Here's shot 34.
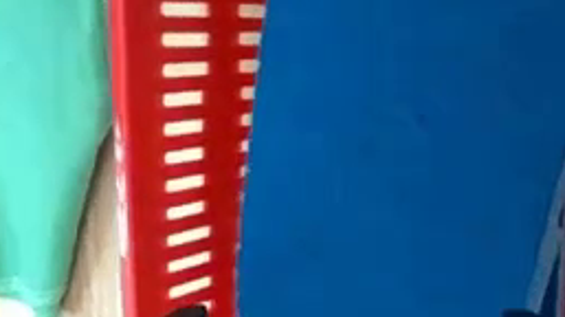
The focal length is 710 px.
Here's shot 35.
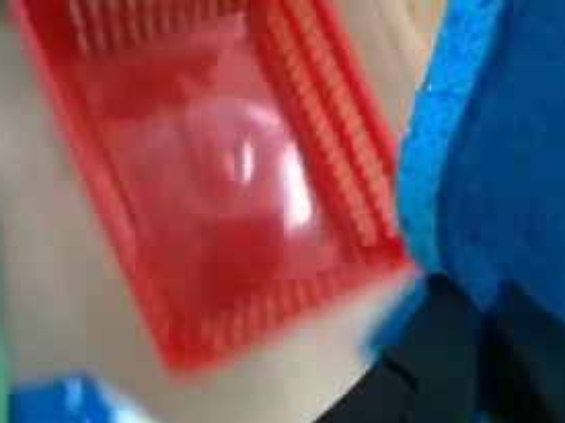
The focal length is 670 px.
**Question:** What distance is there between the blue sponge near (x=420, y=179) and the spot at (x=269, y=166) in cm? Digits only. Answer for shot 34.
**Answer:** 3.4

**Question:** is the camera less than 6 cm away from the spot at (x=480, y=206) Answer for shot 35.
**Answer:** No

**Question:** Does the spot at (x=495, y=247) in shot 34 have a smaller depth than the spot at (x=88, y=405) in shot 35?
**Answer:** Yes

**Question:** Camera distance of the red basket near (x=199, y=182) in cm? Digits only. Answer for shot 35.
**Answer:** 31.0

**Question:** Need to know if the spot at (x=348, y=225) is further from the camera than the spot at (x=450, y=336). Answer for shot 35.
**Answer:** Yes

